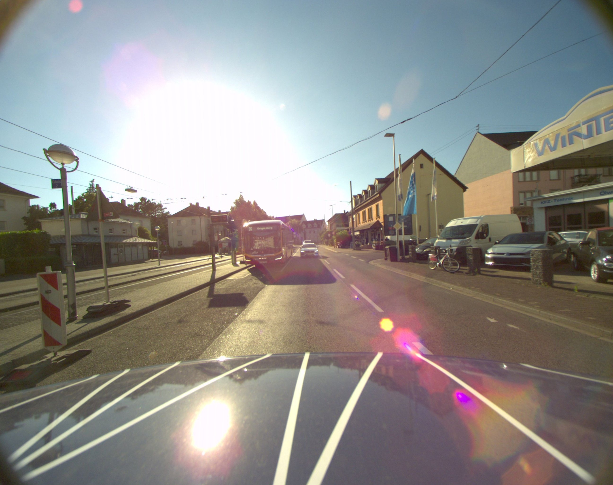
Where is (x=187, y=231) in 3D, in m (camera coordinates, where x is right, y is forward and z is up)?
(-32.77, 58.87, 3.67)

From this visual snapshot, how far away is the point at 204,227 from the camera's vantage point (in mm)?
58903

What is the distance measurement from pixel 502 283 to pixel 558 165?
458cm

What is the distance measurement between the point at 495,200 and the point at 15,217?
6883 centimetres

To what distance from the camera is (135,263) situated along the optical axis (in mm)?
26980

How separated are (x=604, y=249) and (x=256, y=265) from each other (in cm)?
1427

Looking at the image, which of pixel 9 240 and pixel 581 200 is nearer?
pixel 581 200

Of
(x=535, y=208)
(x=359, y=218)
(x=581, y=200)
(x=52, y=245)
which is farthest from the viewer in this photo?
(x=359, y=218)

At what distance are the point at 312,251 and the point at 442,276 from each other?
45.5 feet

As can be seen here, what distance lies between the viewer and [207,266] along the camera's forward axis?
18.6 meters

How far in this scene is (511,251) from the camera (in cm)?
847

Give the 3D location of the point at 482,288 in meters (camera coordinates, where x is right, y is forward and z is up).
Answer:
(5.40, 6.64, -1.35)

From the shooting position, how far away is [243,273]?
12.9 metres

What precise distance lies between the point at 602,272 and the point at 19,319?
51.4ft

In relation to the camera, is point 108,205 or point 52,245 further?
point 108,205

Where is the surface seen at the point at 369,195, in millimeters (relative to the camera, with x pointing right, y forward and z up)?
(9991, 34738, 8000)

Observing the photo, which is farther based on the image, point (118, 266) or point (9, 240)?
point (118, 266)

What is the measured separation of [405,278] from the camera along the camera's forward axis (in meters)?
9.60

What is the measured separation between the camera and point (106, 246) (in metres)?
25.3

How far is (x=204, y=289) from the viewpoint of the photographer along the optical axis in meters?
8.50

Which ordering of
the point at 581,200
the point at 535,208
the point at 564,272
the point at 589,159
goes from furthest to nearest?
1. the point at 535,208
2. the point at 581,200
3. the point at 564,272
4. the point at 589,159

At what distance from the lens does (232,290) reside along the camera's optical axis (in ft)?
26.7

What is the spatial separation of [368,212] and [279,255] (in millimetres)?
25105
